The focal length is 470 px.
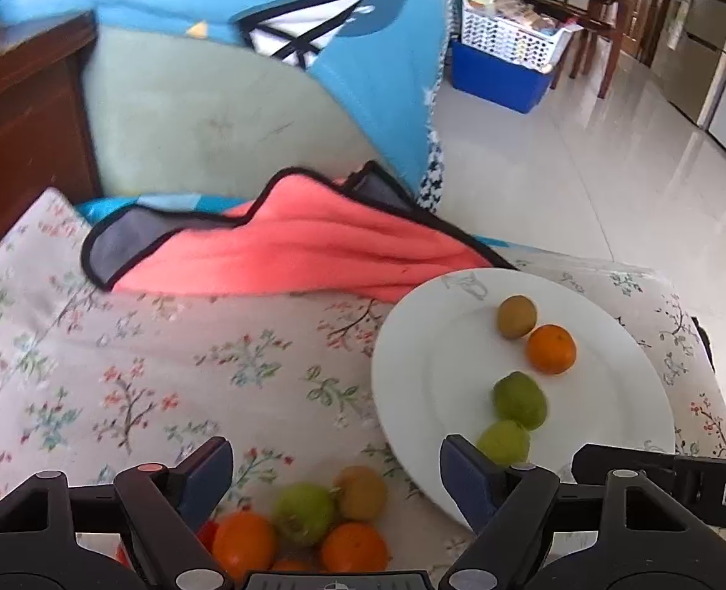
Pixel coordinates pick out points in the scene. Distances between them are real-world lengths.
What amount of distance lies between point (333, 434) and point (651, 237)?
120.4 cm

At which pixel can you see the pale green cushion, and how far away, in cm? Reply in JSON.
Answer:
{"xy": [211, 112], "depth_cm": 36.1}

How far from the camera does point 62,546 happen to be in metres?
0.056

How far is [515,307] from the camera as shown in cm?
29.1

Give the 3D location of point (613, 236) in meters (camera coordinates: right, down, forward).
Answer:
(0.636, -0.158, 1.062)

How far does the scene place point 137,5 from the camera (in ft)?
0.966

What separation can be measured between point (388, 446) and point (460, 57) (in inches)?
66.45

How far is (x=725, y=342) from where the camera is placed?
0.848 meters

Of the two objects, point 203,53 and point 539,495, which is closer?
point 539,495

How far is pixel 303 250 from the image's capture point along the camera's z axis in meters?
0.315

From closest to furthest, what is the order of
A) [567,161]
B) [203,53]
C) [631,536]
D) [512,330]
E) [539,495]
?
1. [631,536]
2. [539,495]
3. [512,330]
4. [203,53]
5. [567,161]

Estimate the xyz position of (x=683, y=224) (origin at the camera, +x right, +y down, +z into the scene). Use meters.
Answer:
(1.013, -0.241, 1.212)

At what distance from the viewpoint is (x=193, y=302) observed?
11.88 inches

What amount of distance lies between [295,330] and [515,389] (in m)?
0.139

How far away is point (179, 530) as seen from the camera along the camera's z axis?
6.9 cm

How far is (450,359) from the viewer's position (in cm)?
28.0

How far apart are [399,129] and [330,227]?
0.105 m

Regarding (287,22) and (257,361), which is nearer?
(257,361)
